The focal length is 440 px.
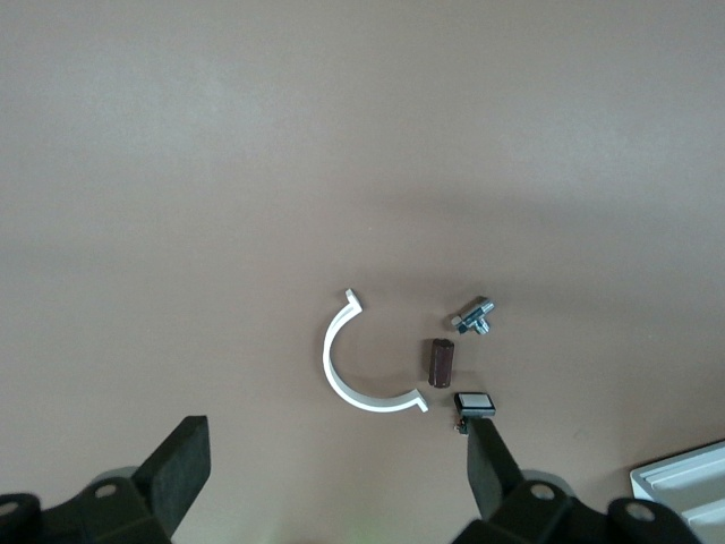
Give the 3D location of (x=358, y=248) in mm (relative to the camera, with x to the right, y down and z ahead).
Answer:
(-10, -36, 563)

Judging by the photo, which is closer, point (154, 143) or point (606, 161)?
point (154, 143)

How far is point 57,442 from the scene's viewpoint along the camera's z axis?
0.612 meters

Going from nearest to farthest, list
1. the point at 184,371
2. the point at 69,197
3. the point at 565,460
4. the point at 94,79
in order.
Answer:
the point at 94,79
the point at 69,197
the point at 184,371
the point at 565,460

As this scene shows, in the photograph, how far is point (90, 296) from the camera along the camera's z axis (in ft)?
1.836

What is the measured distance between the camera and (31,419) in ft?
1.972

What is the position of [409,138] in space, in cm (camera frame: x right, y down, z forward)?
(5.3, -16.7, 53.0)

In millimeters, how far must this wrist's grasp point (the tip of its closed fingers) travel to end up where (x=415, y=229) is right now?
421

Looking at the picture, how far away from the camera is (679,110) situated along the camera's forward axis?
0.539 meters

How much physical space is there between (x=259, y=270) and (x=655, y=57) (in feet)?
1.794

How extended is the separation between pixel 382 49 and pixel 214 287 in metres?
0.354

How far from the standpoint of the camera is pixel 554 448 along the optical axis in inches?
26.08

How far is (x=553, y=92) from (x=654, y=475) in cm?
57.6

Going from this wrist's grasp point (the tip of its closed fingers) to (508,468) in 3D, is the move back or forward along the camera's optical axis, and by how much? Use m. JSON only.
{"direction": "back", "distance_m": 0.048}

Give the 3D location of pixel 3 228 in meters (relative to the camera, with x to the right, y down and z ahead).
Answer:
(-0.442, -0.059, 0.531)

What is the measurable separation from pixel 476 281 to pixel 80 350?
0.533 m

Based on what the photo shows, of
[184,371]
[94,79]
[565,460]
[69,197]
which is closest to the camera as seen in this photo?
[94,79]

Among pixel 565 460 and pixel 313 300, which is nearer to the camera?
pixel 313 300

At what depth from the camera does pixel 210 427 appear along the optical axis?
62.1 cm

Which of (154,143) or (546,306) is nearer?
(154,143)

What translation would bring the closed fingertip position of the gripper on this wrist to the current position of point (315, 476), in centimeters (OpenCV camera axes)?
(-6.5, 23.5, 48.7)

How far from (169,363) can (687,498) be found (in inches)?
29.62

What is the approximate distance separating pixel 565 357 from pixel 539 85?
0.366 metres

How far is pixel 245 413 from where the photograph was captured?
2.024ft

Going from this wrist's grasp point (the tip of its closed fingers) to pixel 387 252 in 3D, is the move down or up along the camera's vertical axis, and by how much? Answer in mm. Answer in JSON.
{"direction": "up", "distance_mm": 94}

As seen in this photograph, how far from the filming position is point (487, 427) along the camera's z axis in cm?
13.7

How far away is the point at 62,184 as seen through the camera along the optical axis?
52.1cm
